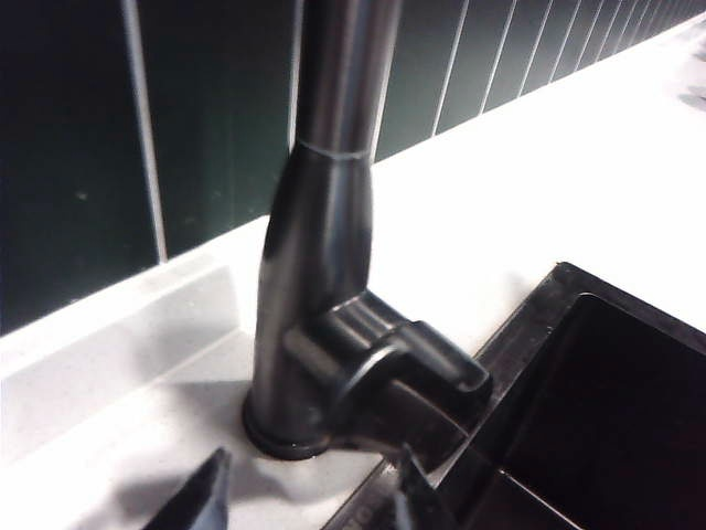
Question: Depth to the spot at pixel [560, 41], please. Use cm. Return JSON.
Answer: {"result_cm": 49.8}

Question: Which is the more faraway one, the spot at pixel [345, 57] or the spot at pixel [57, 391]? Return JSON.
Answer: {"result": "spot at pixel [57, 391]"}

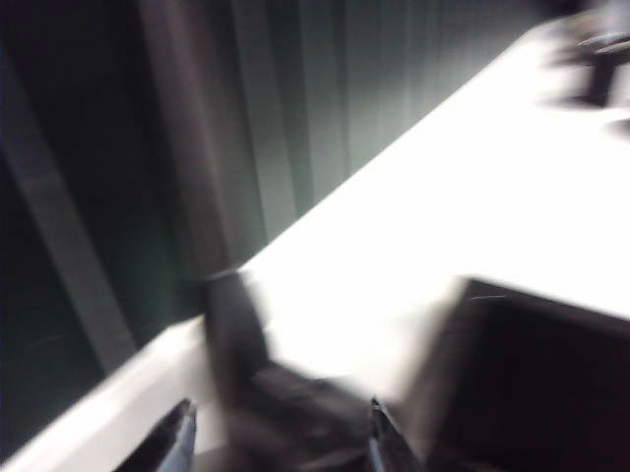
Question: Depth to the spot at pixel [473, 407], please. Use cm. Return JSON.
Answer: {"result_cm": 33.5}

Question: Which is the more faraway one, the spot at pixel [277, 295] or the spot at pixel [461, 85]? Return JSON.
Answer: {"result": "spot at pixel [461, 85]"}

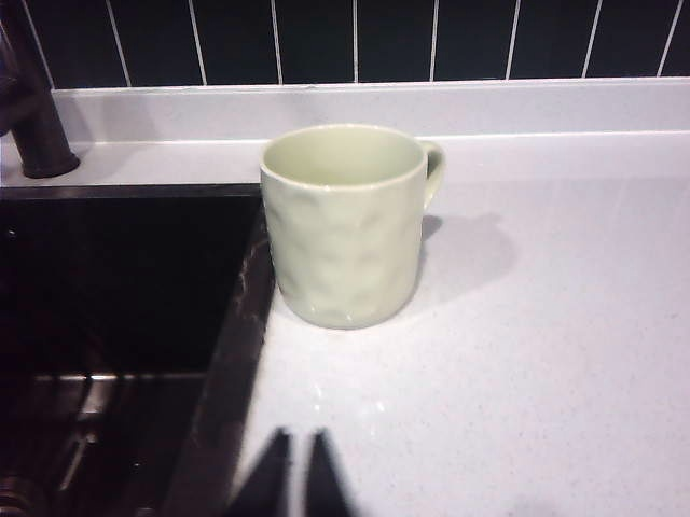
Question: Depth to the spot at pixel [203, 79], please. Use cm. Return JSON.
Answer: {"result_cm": 50.3}

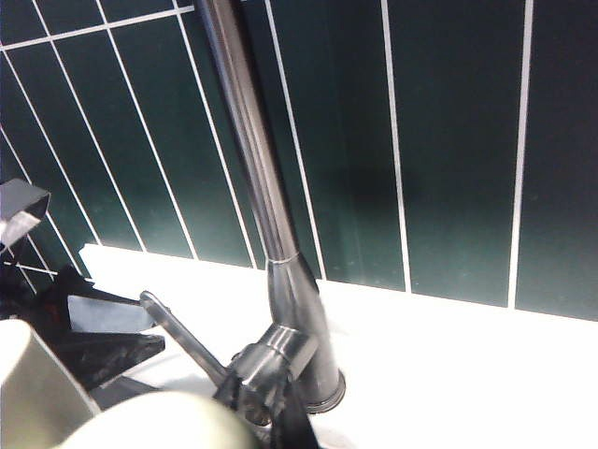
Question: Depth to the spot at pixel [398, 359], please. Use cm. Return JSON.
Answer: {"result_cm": 37.3}

